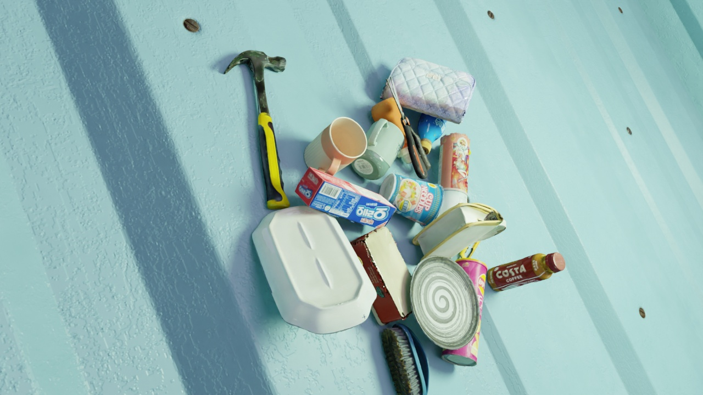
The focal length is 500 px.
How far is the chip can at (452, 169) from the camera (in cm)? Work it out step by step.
Opposite edges: (455, 133), (452, 207)
True size parallel to the image plane: about 16.6 cm
Size in the image = sqrt((455 - 452)^2 + (207 - 133)^2) = 74 px
Depth = focal length * true size / size in the image = 500 * 16.6 / 74 = 112.2 cm
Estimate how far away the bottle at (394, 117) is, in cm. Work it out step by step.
Opposite edges: (381, 100), (406, 164)
True size parallel to the image plane: about 15.1 cm
Size in the image = sqrt((406 - 381)^2 + (164 - 100)^2) = 69 px
Depth = focal length * true size / size in the image = 500 * 15.1 / 69 = 109.4 cm
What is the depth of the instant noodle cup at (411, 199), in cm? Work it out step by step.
Opposite edges: (379, 190), (441, 206)
True size parallel to the image plane: about 13.2 cm
Size in the image = sqrt((441 - 379)^2 + (206 - 190)^2) = 64 px
Depth = focal length * true size / size in the image = 500 * 13.2 / 64 = 103.1 cm
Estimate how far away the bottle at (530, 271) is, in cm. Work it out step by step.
Opposite edges: (487, 281), (565, 261)
True size parallel to the image plane: about 17.5 cm
Size in the image = sqrt((565 - 487)^2 + (281 - 261)^2) = 81 px
Depth = focal length * true size / size in the image = 500 * 17.5 / 81 = 108.0 cm
